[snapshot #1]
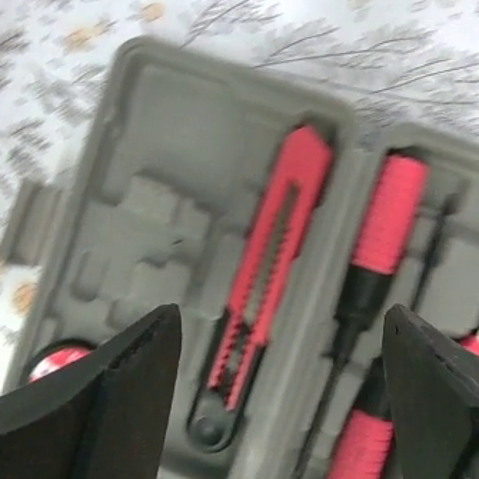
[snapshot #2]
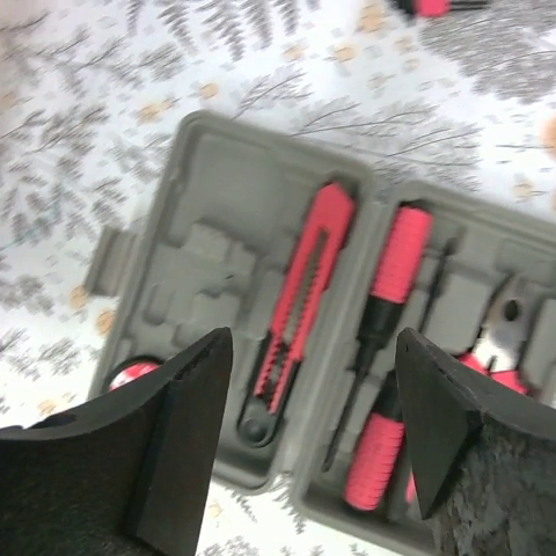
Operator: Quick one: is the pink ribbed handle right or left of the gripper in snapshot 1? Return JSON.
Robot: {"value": "right"}
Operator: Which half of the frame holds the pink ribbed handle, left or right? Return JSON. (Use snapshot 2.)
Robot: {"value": "right"}
